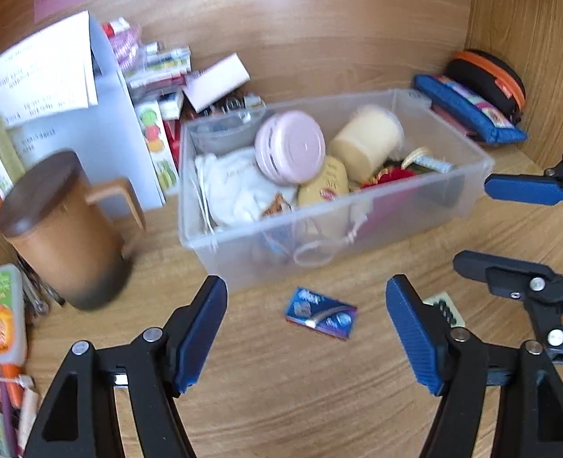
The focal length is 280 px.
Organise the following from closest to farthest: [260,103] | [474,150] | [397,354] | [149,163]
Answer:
[397,354], [474,150], [149,163], [260,103]

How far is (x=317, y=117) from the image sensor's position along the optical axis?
0.285 meters

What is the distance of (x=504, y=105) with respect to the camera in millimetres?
280

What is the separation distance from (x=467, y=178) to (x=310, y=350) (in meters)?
0.184

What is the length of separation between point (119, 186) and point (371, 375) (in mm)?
216

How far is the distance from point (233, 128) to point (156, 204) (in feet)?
0.391

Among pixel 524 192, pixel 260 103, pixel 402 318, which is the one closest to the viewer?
pixel 402 318

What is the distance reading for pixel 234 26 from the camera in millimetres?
275

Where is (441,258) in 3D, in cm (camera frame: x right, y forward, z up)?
(14.2, 21.4, -2.9)

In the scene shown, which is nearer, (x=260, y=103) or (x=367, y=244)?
(x=367, y=244)

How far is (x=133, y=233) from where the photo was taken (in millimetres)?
258

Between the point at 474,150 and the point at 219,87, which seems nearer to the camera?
the point at 474,150

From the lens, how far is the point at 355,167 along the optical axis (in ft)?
0.854

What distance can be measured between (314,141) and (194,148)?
0.424ft

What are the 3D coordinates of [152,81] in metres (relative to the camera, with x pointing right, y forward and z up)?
(-0.123, 0.207, 0.132)

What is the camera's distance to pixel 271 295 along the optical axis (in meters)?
0.208

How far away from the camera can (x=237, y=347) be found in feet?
0.593

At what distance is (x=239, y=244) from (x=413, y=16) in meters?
0.441

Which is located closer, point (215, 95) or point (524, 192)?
point (524, 192)

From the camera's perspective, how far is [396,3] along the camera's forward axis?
0.933ft

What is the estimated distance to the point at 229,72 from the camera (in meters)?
0.260

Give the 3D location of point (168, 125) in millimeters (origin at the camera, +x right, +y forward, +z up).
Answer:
(-117, 246, 102)

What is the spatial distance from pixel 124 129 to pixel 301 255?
0.199 meters
